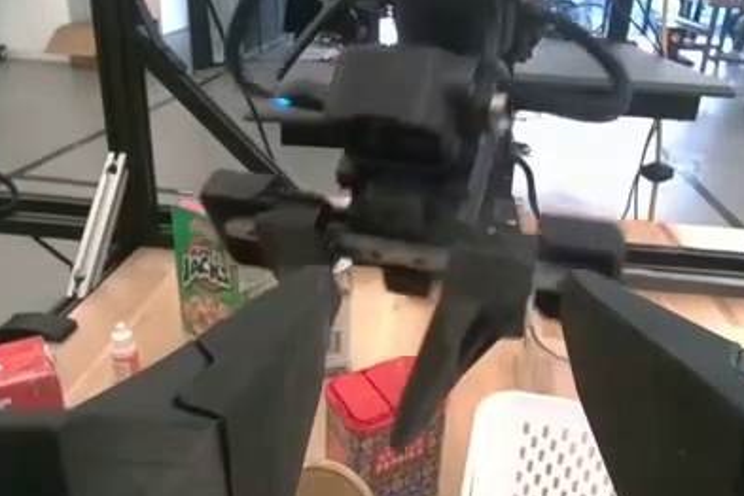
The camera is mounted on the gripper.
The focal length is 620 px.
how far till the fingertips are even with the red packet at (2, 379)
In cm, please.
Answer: The red packet at (2, 379) is 14.8 centimetres ahead.
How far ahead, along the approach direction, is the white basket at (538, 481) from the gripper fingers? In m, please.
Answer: 0.186 metres forward.
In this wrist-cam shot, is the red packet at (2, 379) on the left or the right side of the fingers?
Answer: Left, I think.
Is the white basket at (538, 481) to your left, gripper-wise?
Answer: No
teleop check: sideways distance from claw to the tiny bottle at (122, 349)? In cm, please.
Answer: Best guess: 22.0 centimetres left.
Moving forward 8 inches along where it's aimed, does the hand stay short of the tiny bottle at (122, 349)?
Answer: Yes
